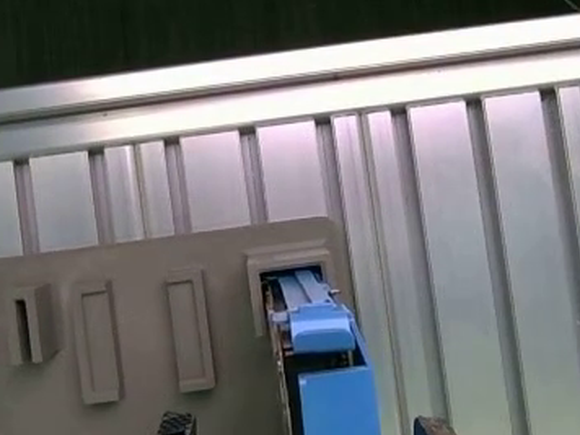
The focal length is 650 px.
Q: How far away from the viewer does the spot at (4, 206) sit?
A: 32.8cm.
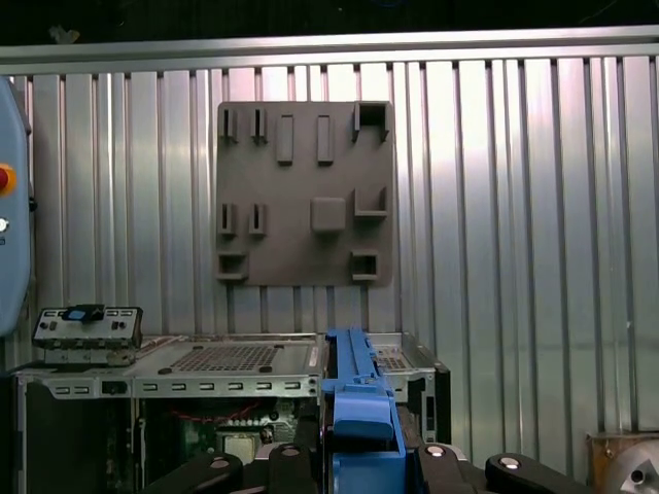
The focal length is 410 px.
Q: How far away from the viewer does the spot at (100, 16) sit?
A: 130.9cm.
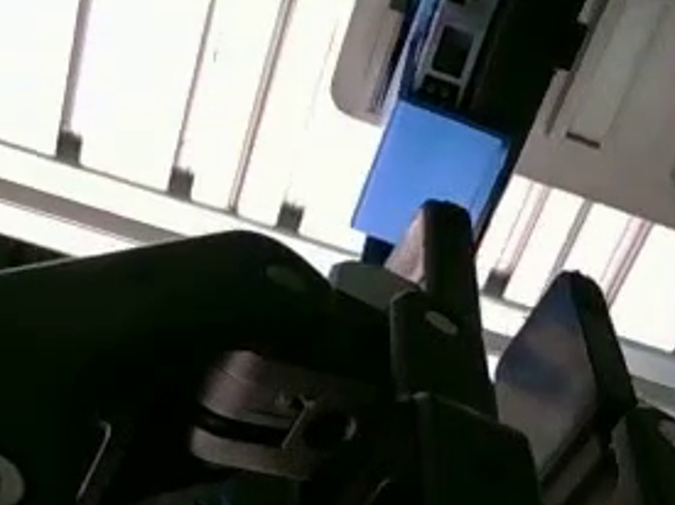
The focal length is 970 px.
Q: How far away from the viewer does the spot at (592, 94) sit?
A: 30.9cm.
